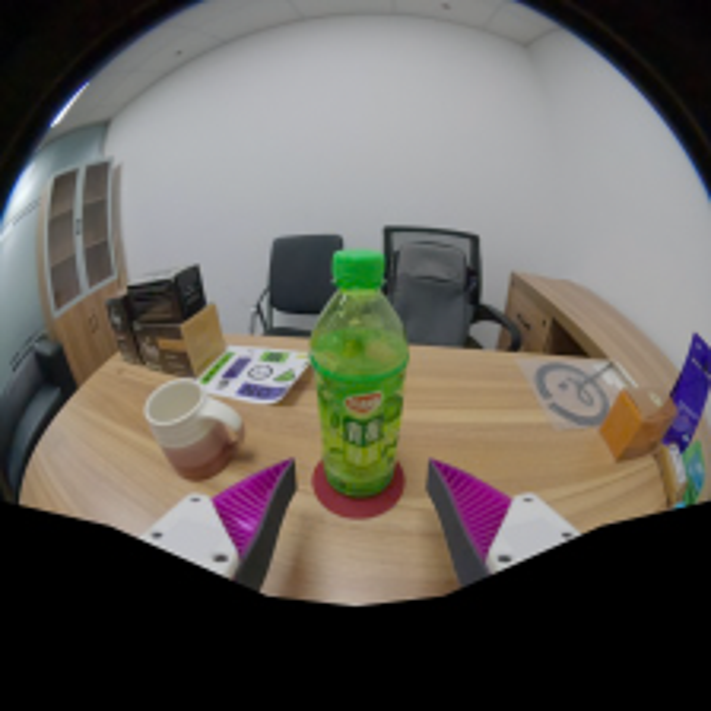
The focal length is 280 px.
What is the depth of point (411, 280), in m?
0.956
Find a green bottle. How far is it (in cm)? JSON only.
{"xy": [360, 344], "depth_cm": 15.3}
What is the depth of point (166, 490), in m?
0.214
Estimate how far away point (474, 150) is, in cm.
102.2
